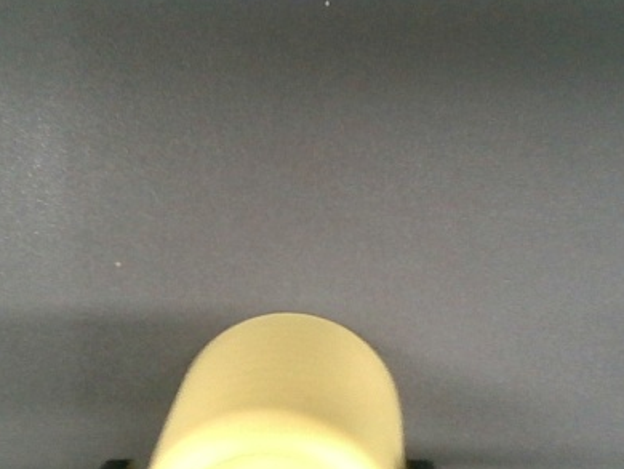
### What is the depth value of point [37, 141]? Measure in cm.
Around 21.0 cm

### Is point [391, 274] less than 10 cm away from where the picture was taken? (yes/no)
No

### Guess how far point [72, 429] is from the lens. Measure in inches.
Around 8.2 in

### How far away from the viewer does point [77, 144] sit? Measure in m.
Around 0.210 m

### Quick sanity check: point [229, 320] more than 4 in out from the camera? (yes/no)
Yes

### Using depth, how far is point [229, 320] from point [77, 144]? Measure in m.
Around 0.079 m

